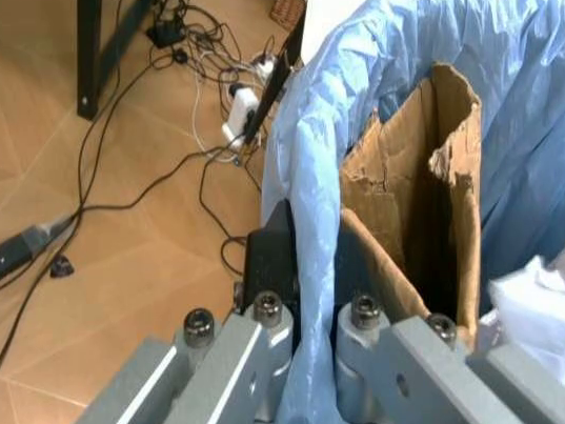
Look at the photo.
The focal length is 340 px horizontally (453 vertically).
At what distance from the camera does the surface at 5,8 appear in cm?
121.2 cm
I need to know which is nearer the camera, the surface at 53,326 or the surface at 32,72.
the surface at 53,326
what is distance of the surface at 199,88 to the camera
[cm]
144.8 cm
Measure the surface at 68,98 to the surface at 5,8, straight line. [cm]
39.8 cm
Does the camera see the surface at 289,16 at a greater distance than the surface at 68,98?
yes
Need depth of the surface at 114,116 from the camera. [cm]
117.9 cm
Between the surface at 114,116 and the surface at 32,72, what's the distance in cm?
28.1 cm
